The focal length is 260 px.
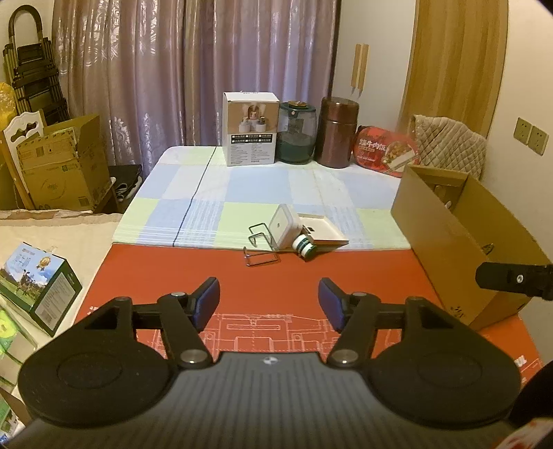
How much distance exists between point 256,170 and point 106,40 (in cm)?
141.9

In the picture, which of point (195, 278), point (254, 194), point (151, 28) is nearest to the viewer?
point (195, 278)

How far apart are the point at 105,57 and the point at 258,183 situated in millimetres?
1445

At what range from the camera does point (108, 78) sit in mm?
1204

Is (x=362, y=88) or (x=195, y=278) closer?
(x=195, y=278)

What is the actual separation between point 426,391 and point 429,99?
0.942 metres

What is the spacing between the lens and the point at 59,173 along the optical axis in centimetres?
84.0

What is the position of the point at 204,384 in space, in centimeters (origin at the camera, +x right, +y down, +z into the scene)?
(-1.5, 3.8, 5.0)

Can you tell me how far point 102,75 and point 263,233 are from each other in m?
1.574

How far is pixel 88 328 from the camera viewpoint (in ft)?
0.213

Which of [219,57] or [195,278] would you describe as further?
[219,57]

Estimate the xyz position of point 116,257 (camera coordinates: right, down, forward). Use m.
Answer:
(-0.274, 0.065, 0.398)

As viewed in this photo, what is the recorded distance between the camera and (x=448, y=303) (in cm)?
33.9

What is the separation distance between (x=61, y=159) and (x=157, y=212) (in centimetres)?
77.2

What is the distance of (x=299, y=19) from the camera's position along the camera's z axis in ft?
3.685

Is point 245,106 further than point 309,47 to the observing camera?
No

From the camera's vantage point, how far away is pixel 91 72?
1.154m

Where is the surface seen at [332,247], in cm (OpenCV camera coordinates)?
(11.0, 4.9, 45.8)

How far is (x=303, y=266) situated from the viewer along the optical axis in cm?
42.1

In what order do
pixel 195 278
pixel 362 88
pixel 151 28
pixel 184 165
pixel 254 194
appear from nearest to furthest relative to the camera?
pixel 195 278
pixel 254 194
pixel 184 165
pixel 362 88
pixel 151 28

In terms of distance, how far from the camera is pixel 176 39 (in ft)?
3.722

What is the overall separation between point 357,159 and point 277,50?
0.952 m

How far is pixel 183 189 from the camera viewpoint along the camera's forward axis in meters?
0.576
